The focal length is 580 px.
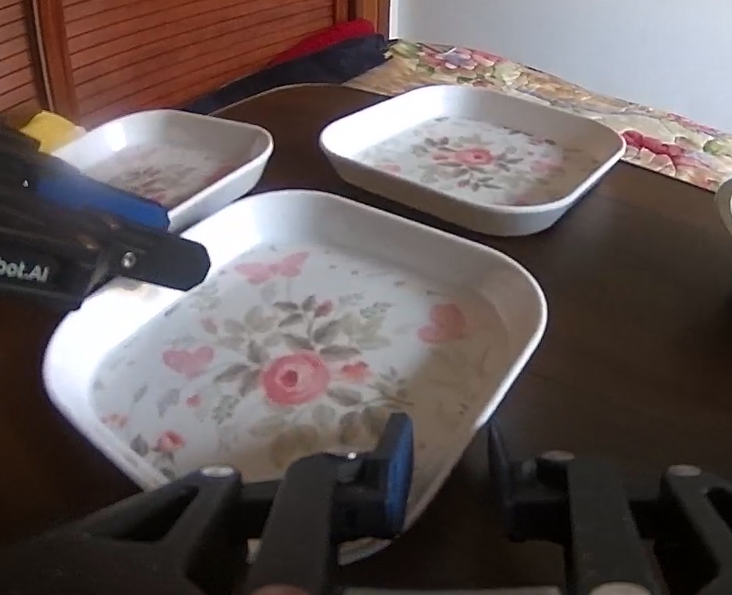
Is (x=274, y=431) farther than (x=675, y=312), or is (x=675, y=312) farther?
(x=675, y=312)

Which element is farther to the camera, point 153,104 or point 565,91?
point 565,91

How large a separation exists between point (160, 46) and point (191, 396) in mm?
872

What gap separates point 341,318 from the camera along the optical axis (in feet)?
0.63

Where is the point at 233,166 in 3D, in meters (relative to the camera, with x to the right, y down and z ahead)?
(-0.076, -0.073, 0.314)

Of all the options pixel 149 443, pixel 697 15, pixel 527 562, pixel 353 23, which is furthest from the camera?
pixel 697 15

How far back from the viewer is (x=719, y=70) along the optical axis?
5.111 feet

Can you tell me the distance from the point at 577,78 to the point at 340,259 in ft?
6.54

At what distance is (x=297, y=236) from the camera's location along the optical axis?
22.3 centimetres

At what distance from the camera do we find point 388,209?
284 mm

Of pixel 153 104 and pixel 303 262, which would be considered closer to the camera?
pixel 303 262

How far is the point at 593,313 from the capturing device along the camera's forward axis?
217mm

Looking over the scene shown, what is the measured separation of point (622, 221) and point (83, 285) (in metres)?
0.25

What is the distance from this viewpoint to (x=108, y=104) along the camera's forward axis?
0.82 m

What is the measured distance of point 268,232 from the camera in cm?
22.5

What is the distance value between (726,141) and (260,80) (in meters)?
0.96

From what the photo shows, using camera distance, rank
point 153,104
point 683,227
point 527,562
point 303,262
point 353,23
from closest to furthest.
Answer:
point 527,562
point 303,262
point 683,227
point 153,104
point 353,23

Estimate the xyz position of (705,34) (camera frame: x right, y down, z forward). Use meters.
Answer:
(1.083, -0.882, 1.524)

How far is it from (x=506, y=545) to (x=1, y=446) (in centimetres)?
17.0

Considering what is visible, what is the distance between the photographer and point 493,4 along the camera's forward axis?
1.92m

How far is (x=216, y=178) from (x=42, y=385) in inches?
6.00

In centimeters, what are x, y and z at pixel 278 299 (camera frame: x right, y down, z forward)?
(-3.1, 0.1, 20.2)

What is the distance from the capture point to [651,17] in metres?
1.61
